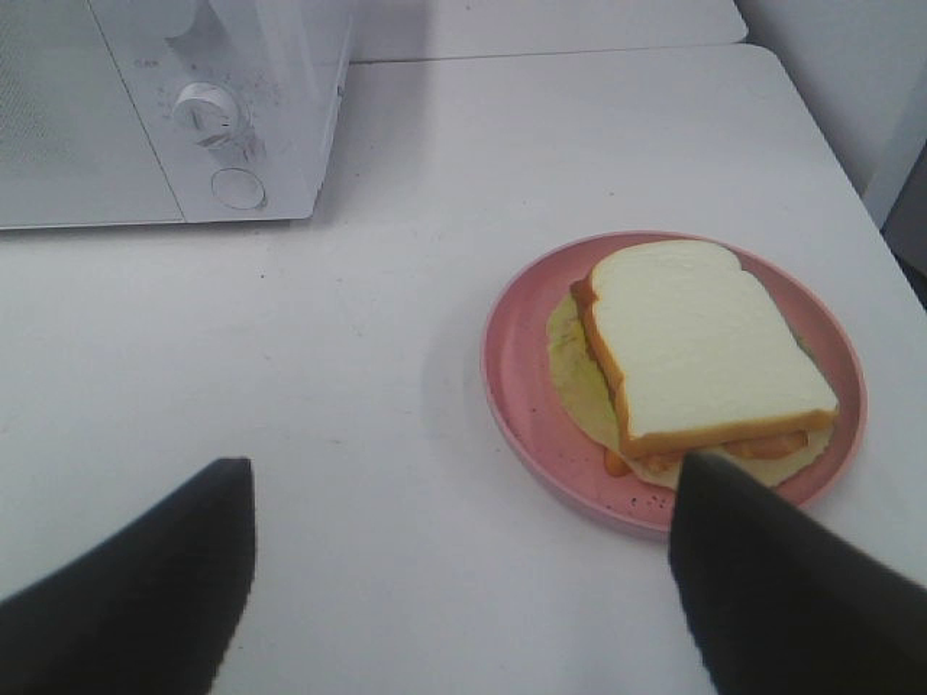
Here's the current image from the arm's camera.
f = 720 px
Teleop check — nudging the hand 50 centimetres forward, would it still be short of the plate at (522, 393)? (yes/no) no
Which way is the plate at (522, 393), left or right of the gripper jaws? right
